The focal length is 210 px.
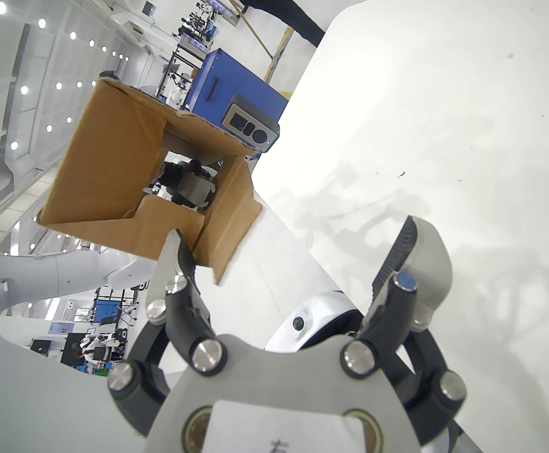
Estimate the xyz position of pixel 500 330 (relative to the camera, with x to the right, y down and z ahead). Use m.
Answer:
(0.226, 0.115, 0.200)

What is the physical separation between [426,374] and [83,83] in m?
7.473

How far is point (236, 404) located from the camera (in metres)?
0.047

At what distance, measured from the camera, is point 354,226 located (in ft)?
1.189

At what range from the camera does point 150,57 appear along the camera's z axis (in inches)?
194.38

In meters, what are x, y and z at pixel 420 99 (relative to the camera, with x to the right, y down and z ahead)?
(0.230, -0.198, 0.334)

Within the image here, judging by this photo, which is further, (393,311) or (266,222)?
(266,222)

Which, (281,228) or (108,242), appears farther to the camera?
(281,228)

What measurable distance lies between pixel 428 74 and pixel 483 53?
0.075 metres

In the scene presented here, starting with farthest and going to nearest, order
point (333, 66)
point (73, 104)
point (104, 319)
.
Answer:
1. point (73, 104)
2. point (104, 319)
3. point (333, 66)

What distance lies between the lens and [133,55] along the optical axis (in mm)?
4983

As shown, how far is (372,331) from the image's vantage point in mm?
61

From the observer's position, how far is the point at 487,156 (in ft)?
0.814

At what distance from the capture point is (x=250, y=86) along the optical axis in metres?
1.189

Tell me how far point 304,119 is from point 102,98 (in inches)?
21.17

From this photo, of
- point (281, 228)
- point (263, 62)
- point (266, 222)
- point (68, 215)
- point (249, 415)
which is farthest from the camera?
point (263, 62)

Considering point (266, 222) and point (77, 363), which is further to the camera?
point (77, 363)

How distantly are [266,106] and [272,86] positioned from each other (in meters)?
1.442

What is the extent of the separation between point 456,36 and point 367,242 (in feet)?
1.207

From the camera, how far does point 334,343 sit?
60 mm

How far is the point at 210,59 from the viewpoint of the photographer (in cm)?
120.0

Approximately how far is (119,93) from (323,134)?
452mm

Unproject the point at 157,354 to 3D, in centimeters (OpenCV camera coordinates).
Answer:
(-4.9, 5.4, 7.9)
